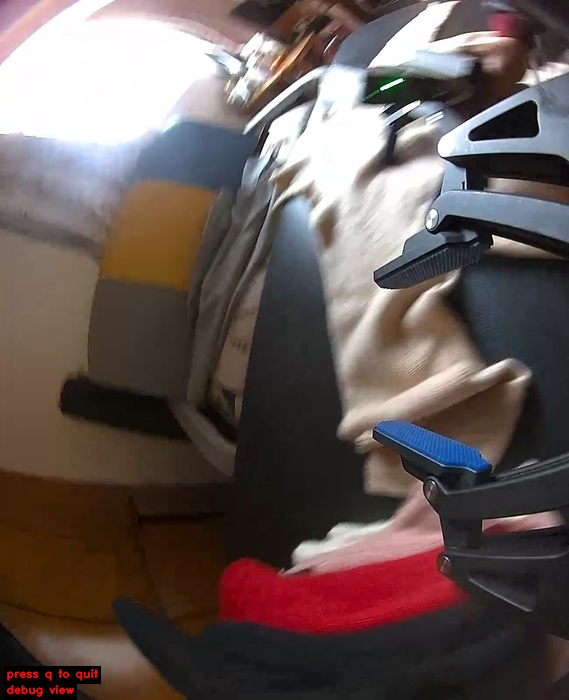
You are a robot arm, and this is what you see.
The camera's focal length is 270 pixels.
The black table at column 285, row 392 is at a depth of 36.7 centimetres.
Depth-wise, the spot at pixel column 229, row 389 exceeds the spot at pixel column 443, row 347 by 52.3 centimetres.
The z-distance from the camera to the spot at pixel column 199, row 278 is 79.9 centimetres.
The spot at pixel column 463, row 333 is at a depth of 18.5 centimetres.
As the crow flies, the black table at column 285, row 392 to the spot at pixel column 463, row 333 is 24.5 centimetres.
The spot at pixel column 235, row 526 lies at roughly 43.5 centimetres from the camera.
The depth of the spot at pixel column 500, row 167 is 4.9 centimetres.
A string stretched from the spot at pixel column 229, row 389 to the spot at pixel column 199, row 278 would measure 37.6 centimetres.
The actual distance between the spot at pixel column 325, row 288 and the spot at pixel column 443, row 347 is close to 18.0 centimetres.
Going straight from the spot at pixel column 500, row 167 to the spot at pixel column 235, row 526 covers 57.5 centimetres.
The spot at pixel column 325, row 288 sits 32.5 centimetres from the camera.
